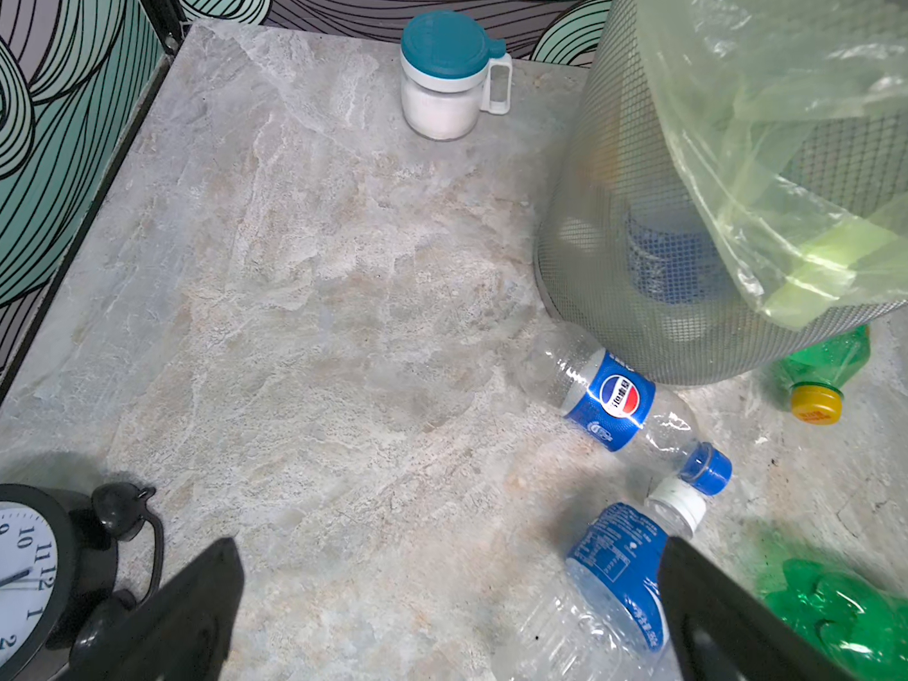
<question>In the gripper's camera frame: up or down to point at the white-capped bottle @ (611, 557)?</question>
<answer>down</answer>
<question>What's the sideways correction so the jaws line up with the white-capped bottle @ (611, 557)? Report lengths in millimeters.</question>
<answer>96 right</answer>
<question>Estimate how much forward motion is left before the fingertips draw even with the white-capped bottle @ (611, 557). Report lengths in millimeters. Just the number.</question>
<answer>102</answer>
